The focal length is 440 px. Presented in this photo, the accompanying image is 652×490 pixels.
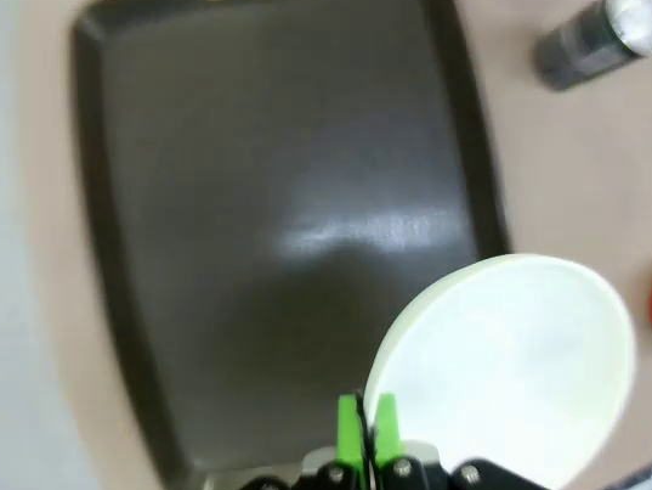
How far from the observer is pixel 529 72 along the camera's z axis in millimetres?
320

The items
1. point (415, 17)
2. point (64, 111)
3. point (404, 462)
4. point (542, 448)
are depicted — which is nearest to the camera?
point (404, 462)

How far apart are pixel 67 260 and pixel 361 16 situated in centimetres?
28.1

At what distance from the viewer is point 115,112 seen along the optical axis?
0.281 meters

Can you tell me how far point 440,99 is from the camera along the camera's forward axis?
31.0cm

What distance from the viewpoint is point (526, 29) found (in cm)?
31.8

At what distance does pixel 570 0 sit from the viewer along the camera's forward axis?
12.66 inches

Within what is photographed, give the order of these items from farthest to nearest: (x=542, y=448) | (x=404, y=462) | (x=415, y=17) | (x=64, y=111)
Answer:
(x=415, y=17)
(x=64, y=111)
(x=542, y=448)
(x=404, y=462)

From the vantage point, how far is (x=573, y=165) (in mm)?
329

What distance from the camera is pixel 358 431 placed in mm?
115

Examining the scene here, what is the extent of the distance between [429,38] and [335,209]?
15.3 cm

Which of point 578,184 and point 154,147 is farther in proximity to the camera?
point 578,184

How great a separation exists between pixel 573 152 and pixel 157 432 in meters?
0.398

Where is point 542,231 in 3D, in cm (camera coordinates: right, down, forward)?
(17.5, -1.1, 32.7)

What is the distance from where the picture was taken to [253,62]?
0.959 ft

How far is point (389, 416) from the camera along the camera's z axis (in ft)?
0.377

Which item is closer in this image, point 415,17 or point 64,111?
point 64,111

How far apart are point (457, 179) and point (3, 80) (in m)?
0.369

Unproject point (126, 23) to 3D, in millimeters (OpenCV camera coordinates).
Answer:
(-149, -163, 275)

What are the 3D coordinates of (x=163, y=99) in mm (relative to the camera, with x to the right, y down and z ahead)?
(-115, -102, 285)

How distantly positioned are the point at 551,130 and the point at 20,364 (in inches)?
18.56

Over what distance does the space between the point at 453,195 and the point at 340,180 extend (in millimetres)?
85
